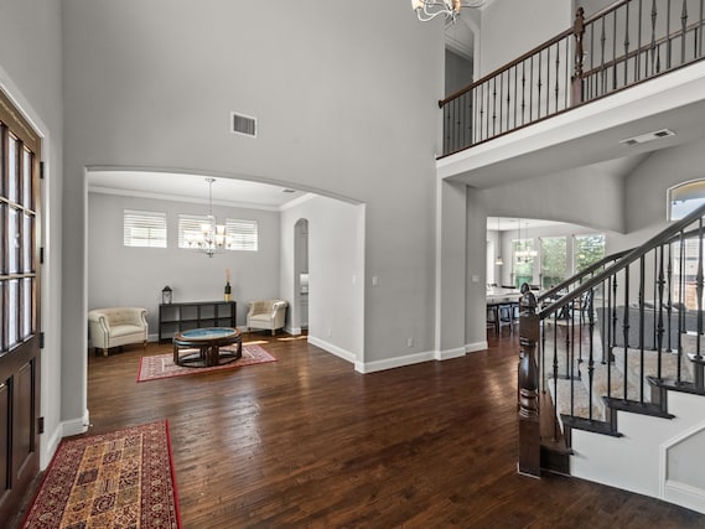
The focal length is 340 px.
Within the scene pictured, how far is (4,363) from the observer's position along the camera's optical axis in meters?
1.83

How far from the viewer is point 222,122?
3.65 m

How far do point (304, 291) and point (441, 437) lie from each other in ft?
17.5

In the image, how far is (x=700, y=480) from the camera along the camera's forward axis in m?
2.00

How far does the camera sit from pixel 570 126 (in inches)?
143

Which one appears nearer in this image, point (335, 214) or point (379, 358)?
point (379, 358)

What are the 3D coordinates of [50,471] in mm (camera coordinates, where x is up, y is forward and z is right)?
(-1495, 2430, -2183)

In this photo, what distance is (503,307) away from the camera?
846cm

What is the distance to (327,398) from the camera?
3.84 metres

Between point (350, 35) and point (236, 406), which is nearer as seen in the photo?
point (236, 406)

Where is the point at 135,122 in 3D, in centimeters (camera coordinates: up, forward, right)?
(136, 322, -208)

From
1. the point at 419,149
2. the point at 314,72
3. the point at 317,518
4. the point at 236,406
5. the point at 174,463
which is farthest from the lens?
the point at 419,149

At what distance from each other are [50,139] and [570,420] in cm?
439

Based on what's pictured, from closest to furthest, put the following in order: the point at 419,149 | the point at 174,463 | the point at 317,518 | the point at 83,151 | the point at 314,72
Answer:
the point at 317,518, the point at 174,463, the point at 83,151, the point at 314,72, the point at 419,149

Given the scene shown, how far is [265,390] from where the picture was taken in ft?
13.3

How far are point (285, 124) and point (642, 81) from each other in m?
3.60

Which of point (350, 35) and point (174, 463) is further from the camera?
point (350, 35)

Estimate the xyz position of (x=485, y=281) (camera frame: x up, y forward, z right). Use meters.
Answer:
(-0.32, 6.12, 2.41)

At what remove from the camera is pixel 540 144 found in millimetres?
3920

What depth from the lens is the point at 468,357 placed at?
18.0ft

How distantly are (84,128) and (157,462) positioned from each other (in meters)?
2.93

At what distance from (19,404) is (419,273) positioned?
4482 mm

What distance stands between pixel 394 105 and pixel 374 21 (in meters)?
1.18
